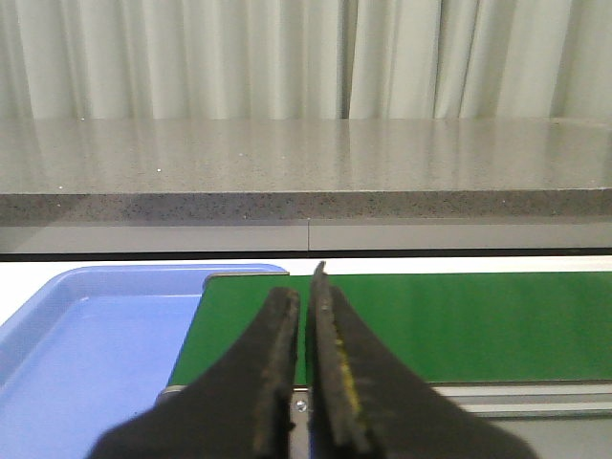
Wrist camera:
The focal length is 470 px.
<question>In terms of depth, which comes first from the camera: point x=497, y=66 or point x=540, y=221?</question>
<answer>point x=540, y=221</answer>
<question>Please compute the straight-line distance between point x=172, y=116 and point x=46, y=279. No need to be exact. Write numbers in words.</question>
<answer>sixty centimetres</answer>
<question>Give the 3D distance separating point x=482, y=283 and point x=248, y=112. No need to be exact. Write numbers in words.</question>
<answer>seventy-nine centimetres</answer>
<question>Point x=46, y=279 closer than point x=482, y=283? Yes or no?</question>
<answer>no</answer>
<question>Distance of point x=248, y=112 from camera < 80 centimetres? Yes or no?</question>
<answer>no</answer>
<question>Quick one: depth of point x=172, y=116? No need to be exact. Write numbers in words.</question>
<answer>one hundred ten centimetres</answer>
